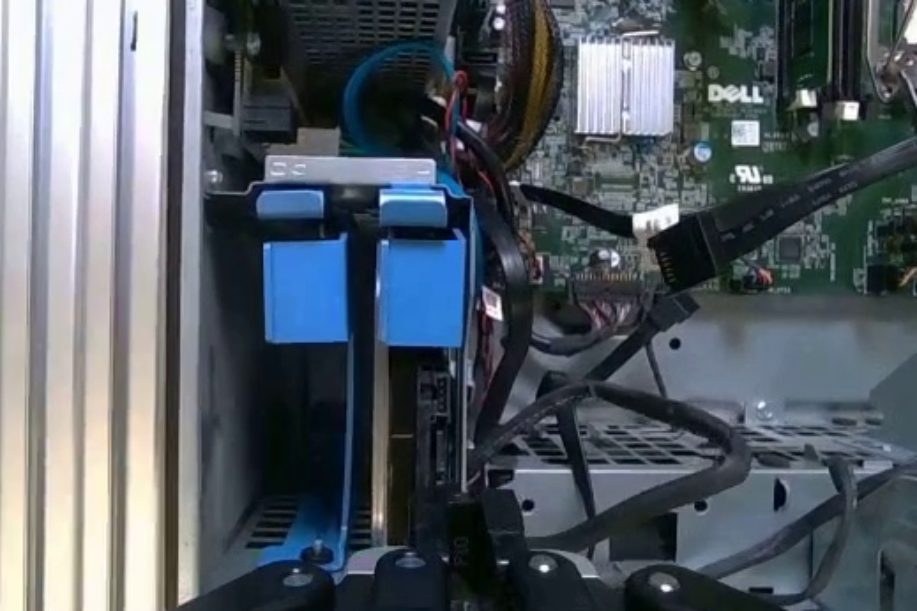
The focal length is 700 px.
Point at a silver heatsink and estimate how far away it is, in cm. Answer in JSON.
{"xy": [626, 76], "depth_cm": 30.8}
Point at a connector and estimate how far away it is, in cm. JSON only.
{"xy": [689, 251], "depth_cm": 14.7}
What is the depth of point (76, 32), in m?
0.330
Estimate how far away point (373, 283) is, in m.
0.188
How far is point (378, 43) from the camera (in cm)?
23.2
